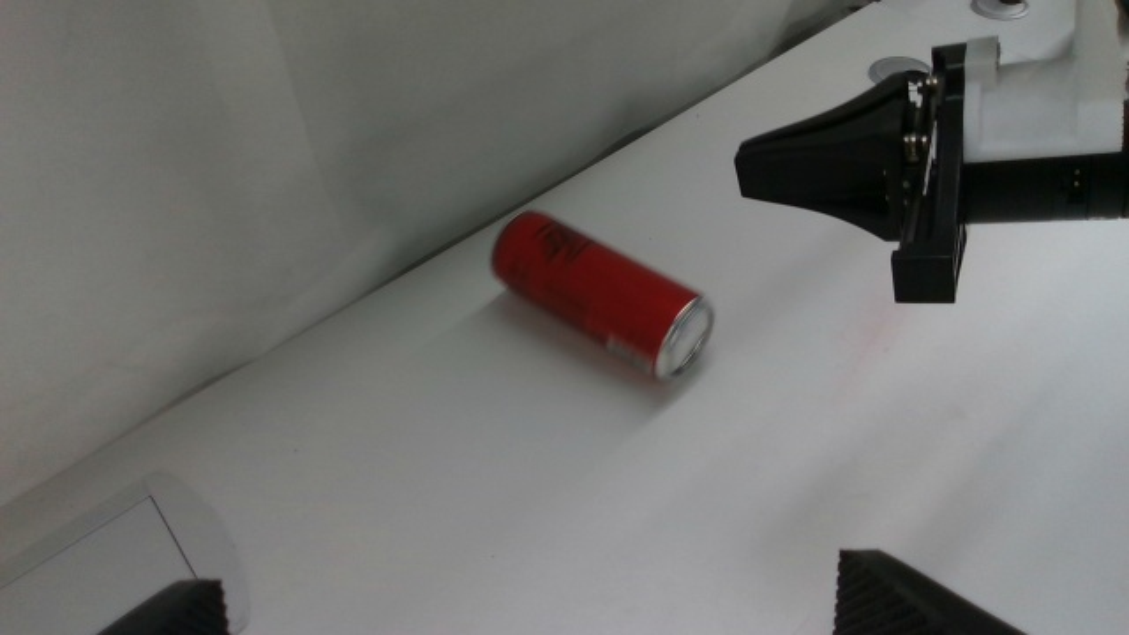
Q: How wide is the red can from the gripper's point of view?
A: Probably around 47 mm.
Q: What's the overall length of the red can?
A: That's around 138 mm.
